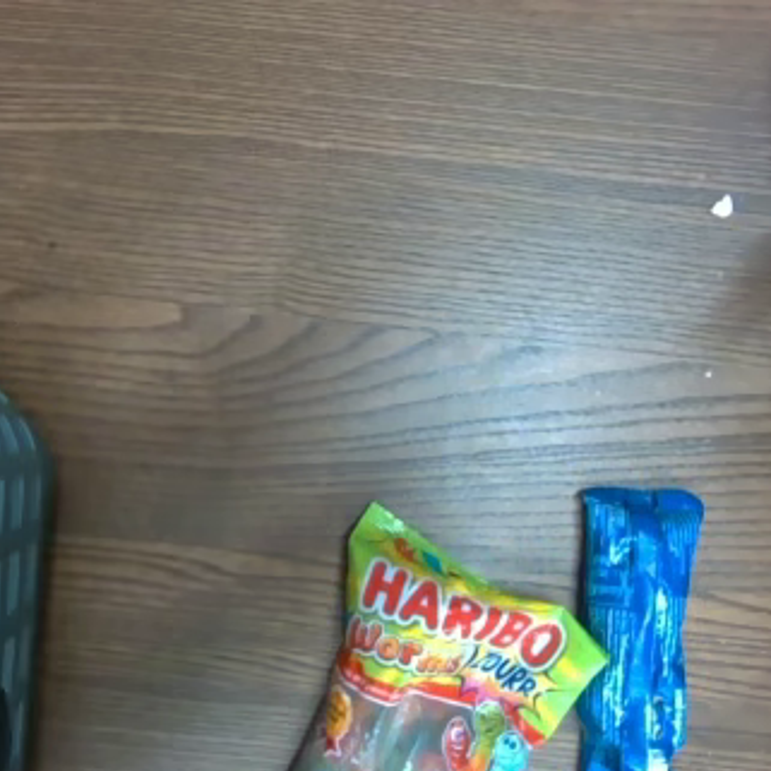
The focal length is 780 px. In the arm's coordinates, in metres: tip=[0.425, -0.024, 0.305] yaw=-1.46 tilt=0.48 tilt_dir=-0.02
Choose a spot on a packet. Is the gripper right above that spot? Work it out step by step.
Packet: at (469, 661)
Going straight down, the gripper lands at: (365, 512)
Error right in the image ≈ 0.050 m
Error up in the image ≈ -0.069 m
Image right, in the arm's axes = (cos(yaw), sin(yaw)) = (cos(-1.46), sin(-1.46)) = (0.111, -0.994)
Image up, in the arm's axes = (-sin(yaw), cos(yaw)) = (0.994, 0.111)
Move = error right × image right + error up × image up = 0.050 × (0.111, -0.994) + (-0.069) × (0.994, 0.111) = (-0.063, -0.057) m
Goal = tip + move = (0.425, -0.024) + (-0.063, -0.057) = (0.362, -0.081) m
Distance to move = √((-0.063)² + (-0.057)²) = 0.085 m
Lined up (within 0.02 m)? 0.085 ≥ 0.02, so no
